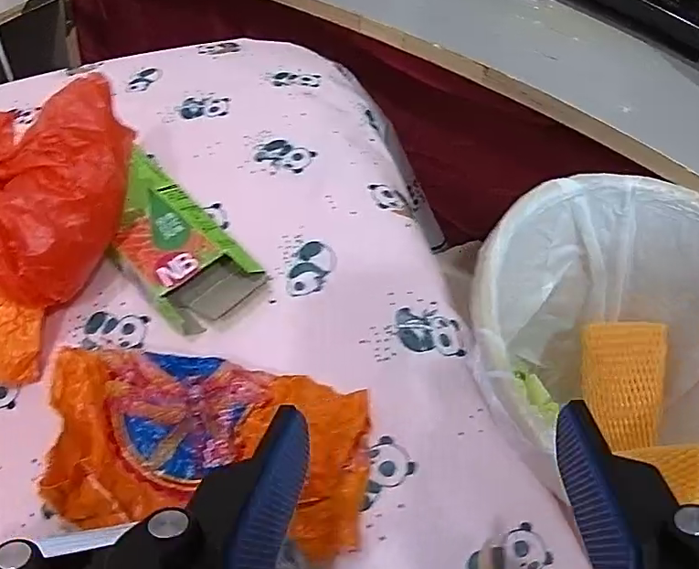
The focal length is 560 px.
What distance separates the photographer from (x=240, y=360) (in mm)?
252

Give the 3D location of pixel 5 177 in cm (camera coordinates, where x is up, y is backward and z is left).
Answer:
(4.7, -22.3, 16.2)

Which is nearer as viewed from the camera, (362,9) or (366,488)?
(366,488)

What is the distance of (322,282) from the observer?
0.917ft

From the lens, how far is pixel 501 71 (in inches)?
14.90

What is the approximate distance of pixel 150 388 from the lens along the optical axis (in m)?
0.22

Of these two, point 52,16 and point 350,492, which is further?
point 52,16

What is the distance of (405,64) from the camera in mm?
448

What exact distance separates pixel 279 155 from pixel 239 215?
0.05m

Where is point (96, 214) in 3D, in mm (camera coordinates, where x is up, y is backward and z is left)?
(30, -237, 116)

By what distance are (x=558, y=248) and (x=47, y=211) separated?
30.8 cm

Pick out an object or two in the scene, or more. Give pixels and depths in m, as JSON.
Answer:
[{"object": "green carton", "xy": [182, 249], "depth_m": 0.266}, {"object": "counter", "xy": [519, 37], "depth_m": 0.426}, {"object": "red plastic bag", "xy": [35, 194], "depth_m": 0.220}, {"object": "pink panda-cloth table", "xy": [335, 184], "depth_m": 0.319}]

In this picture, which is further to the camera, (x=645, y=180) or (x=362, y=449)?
(x=645, y=180)

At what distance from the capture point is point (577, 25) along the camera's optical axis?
1.531 feet

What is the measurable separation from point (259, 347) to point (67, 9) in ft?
2.14

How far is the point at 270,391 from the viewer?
0.734ft

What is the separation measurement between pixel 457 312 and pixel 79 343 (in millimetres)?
187

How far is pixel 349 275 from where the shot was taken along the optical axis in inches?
11.05
